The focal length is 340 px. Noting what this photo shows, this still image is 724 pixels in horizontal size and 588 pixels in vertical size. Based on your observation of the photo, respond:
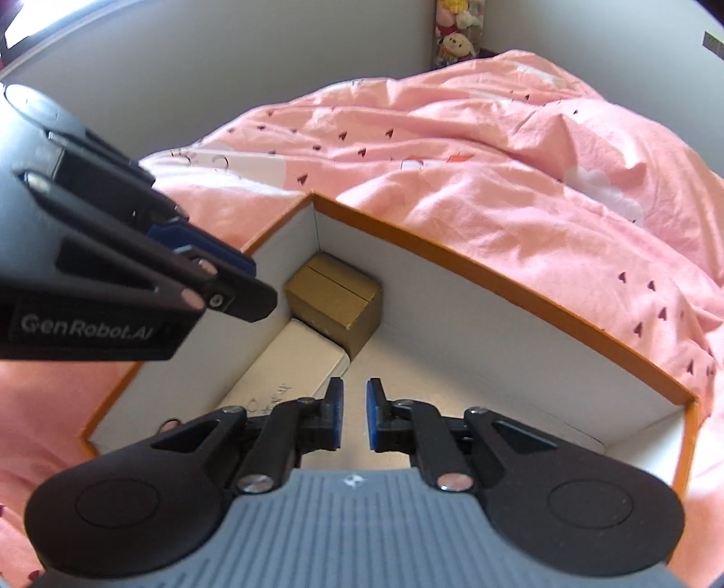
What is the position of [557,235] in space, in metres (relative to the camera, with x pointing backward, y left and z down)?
(-0.286, -0.197, -0.068)

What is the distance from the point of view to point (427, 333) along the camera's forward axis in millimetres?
256

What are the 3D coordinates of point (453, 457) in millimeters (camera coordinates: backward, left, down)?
(-66, -21, 33)

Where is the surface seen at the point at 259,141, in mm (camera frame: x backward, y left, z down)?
(-394, 127, -213)

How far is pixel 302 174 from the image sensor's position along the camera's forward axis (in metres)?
0.374

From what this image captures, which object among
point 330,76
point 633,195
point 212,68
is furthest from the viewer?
point 330,76

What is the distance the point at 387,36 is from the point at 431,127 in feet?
4.476

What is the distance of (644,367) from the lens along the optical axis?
138 millimetres

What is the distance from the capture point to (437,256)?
0.190 m

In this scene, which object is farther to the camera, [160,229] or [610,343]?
[610,343]

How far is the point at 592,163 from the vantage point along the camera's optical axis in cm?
36.6

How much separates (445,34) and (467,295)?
6.269ft

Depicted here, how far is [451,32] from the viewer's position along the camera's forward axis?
133.3cm

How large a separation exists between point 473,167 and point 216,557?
38.9 cm

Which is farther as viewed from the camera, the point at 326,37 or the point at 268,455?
the point at 326,37

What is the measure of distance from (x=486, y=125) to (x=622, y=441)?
437mm

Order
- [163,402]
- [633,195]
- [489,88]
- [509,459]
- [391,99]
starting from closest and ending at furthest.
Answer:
[509,459] → [163,402] → [633,195] → [391,99] → [489,88]

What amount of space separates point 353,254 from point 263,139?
10.70 inches

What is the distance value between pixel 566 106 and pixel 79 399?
0.791 meters

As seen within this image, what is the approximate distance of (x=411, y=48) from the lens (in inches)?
55.47

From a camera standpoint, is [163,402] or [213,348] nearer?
[163,402]

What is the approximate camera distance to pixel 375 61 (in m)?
1.352

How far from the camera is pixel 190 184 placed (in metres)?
0.274
